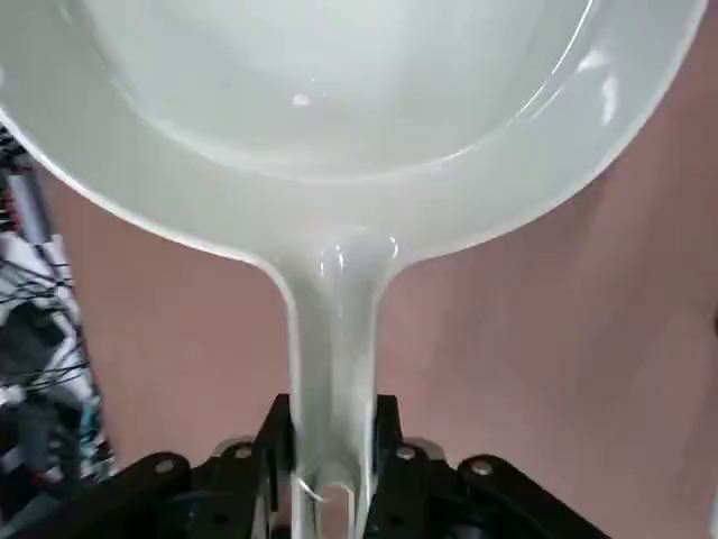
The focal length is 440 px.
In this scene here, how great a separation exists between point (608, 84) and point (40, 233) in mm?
636

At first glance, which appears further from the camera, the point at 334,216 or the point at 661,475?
the point at 661,475

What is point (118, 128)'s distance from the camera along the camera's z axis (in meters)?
0.152

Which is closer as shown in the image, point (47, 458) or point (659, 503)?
point (659, 503)

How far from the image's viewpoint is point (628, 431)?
1.359 ft

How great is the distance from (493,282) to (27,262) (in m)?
0.603

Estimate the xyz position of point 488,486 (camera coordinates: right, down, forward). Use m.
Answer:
(0.028, 0.046, 0.095)

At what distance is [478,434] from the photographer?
475mm

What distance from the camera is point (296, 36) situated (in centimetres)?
16.1

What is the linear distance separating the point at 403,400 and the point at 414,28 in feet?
1.314

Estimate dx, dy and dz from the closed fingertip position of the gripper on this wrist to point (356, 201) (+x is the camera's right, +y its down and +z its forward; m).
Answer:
(0.006, -0.079, 0.012)

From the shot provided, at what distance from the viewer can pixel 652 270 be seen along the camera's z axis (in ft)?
1.114

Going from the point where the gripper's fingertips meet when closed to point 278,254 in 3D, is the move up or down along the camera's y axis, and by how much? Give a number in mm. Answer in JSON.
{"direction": "up", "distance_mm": 58}

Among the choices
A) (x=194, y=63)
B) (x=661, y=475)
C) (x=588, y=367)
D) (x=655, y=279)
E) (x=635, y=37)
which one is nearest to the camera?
(x=635, y=37)

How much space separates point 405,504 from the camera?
8.2 cm

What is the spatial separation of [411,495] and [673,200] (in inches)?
12.94

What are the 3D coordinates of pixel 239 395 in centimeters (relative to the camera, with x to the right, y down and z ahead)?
(-16.0, 15.8, 57.3)

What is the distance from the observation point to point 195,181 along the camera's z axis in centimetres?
15.9

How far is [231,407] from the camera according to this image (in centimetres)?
59.0

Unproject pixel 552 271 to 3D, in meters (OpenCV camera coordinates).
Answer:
(0.161, -0.004, 0.365)

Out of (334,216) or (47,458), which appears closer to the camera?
(334,216)

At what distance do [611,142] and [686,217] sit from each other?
244 mm

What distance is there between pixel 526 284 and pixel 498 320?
0.148 ft

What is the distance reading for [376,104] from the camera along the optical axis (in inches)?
6.71

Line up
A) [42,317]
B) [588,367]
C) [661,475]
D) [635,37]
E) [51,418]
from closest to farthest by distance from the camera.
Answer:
[635,37]
[588,367]
[661,475]
[42,317]
[51,418]

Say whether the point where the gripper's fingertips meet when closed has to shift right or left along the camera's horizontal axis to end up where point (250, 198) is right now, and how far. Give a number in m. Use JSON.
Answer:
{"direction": "left", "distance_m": 0.033}

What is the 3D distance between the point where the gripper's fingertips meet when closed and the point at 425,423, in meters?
0.365
